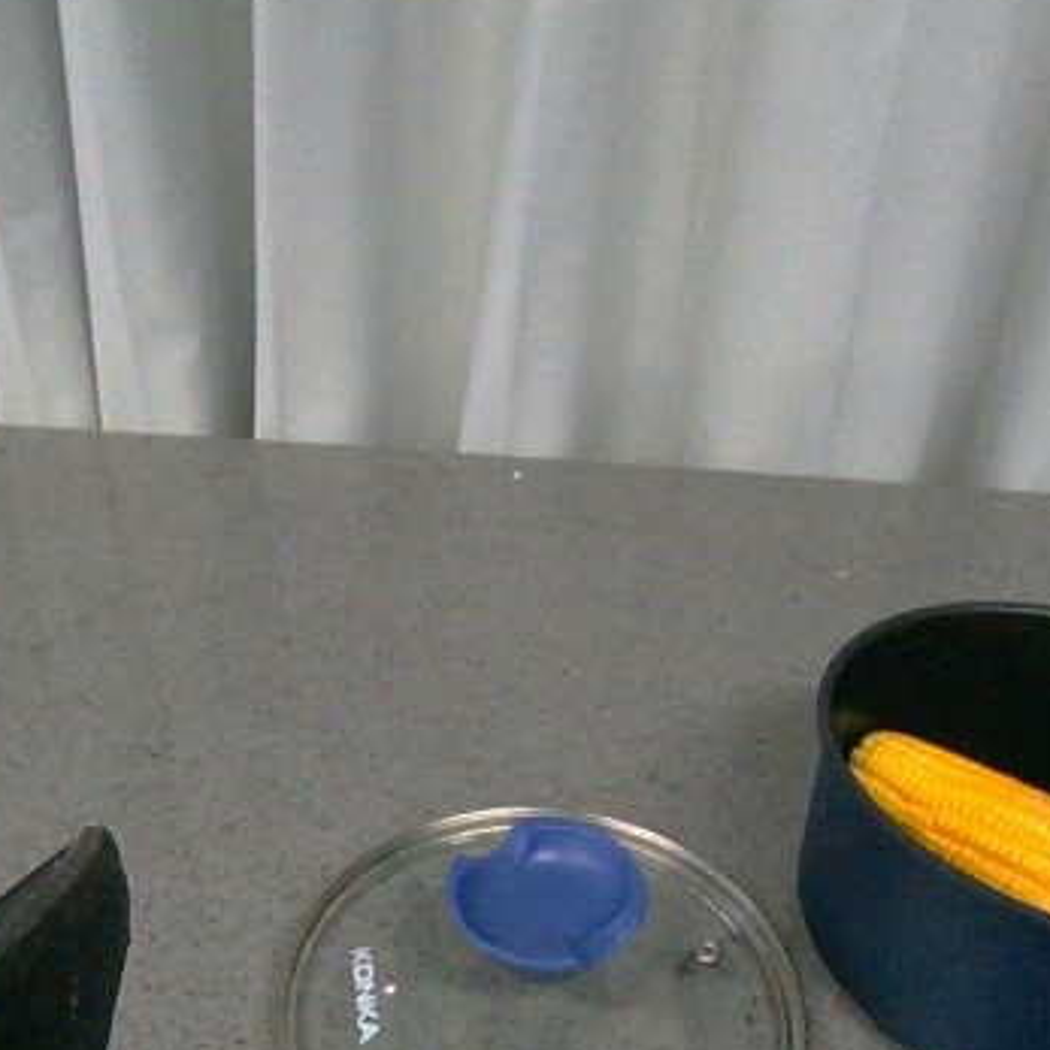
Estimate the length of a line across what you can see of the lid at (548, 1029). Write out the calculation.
Physical size ≈ 16.5 cm
Edges: (279, 1008), (804, 1049)
Size in pixels = √((804 − 279)² + (1049 − 1008)²) = 527 px
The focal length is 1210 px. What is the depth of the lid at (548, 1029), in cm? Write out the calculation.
Depth = focal length × physical size / size in pixels = 1210 × 16.5 / 527 = 37.9 cm
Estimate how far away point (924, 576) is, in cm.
63.3
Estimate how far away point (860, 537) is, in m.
0.670
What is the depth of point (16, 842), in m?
0.451
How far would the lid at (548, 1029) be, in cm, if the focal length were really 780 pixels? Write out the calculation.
Depth = focal length × physical size / size in pixels = 780 × 16.5 / 527 = 24.4 cm
